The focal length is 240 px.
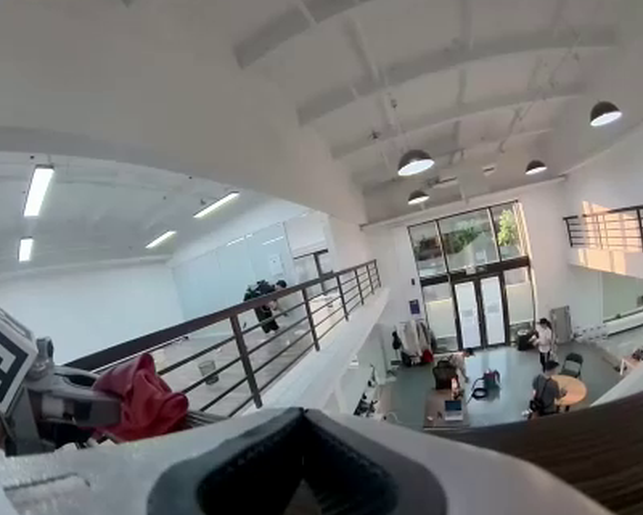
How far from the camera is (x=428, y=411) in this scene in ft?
12.125

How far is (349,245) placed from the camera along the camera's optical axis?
18.969ft

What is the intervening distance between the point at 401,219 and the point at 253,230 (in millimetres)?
4176

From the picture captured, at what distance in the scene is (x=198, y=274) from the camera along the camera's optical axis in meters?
6.097

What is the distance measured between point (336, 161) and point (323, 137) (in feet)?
2.931

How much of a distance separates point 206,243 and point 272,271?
87.60 inches

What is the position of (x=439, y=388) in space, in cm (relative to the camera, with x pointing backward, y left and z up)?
(-434.6, -250.5, -264.4)

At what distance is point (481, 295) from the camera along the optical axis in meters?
6.584

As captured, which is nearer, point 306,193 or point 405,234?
point 306,193

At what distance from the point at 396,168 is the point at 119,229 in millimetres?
7434

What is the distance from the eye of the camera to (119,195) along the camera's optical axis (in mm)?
3953

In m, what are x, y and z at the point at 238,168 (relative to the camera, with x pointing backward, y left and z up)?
(-2.236, 0.785, 0.877)

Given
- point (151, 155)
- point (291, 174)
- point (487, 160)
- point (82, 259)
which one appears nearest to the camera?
point (151, 155)

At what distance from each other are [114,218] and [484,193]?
848.8cm

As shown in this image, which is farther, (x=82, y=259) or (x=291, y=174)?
(x=82, y=259)

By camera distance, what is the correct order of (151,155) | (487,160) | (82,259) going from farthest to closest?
1. (487,160)
2. (82,259)
3. (151,155)

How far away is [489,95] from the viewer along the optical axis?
12.112ft

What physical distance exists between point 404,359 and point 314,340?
540.3cm

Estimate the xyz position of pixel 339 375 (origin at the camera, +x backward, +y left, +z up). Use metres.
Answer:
(-2.774, -0.245, -1.453)

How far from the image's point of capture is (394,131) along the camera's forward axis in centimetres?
456.4

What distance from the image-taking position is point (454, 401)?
3527 millimetres

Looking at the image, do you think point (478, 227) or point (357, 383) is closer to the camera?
point (357, 383)

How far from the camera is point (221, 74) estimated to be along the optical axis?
2.073 m
